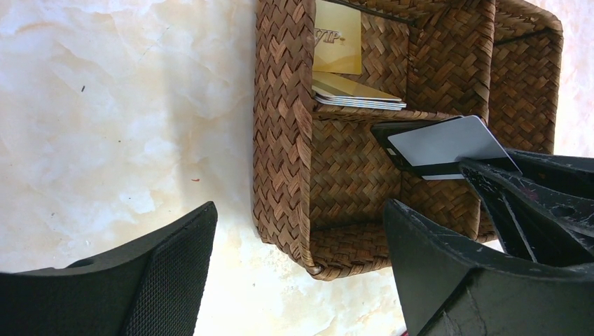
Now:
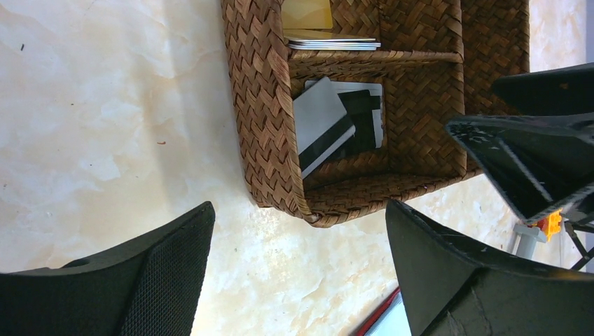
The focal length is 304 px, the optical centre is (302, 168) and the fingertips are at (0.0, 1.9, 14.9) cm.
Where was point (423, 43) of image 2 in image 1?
[448, 101]
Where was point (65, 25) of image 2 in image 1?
[122, 69]
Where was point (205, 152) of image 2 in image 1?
[235, 189]
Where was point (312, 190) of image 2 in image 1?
[318, 231]
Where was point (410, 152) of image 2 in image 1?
[422, 206]
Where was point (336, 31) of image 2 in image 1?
[363, 78]
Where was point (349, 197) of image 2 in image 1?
[355, 246]
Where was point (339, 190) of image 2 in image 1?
[345, 235]
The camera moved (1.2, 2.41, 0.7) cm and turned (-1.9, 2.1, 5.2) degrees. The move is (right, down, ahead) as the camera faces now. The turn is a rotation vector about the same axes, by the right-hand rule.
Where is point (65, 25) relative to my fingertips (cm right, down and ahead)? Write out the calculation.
Same point in image 1: (122, 69)
Lens distortion: small
Without the rotation = (122, 69) rotated by (1.9, -2.1, -5.2) degrees = (95, 73)
Disparity in y = 73 − 25 = 48 px
Pixels from centre = 73 − 168 = -95 px
Depth = (focal length × move down − pixels from centre × move ahead) / disparity = (304 × 2.41 − (-95) × 0.7) / 48 = (732.64 − (-66.5)) / 48 = 799.14 / 48 = 16.6 cm
Right of the camera ≈ -13.1 cm
Down from the camera ≈ -8.0 cm
From the fingertips = (right, down, depth) − fingertips = (-13.1, -8.0, 16.6) − (0.0, 1.9, 14.9) = (-13.1, -9.9, 1.7) cm
Between the fingers? no
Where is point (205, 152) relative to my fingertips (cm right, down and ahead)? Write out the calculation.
Same point in image 1: (235, 189)
Lens distortion: small
Without the rotation = (235, 189) rotated by (1.9, -2.1, -5.2) degrees = (225, 186)
Disparity in y = 186 − 152 = 34 px
Pixels from centre = 186 − 168 = 18 px
Depth = (focal length × move down − pixels from centre × move ahead) / disparity = (304 × 2.41 − 18 × 0.7) / 34 = (732.64 − 12.6) / 34 = 720.04 / 34 = 21.2 cm
Right of the camera = (x − centre x) × depth / focal length = (205 − 302) × 21.2 / 304 = -6.8 cm
Down from the camera = (y − centre y) × depth / focal length = (152 − 168) × 21.2 / 304 = -1.1 cm
From the fingertips = (right, down, depth) − fingertips = (-6.8, -1.1, 21.2) − (0.0, 1.9, 14.9) = (-6.8, -3.0, 6.3) cm
Between the fingers? no
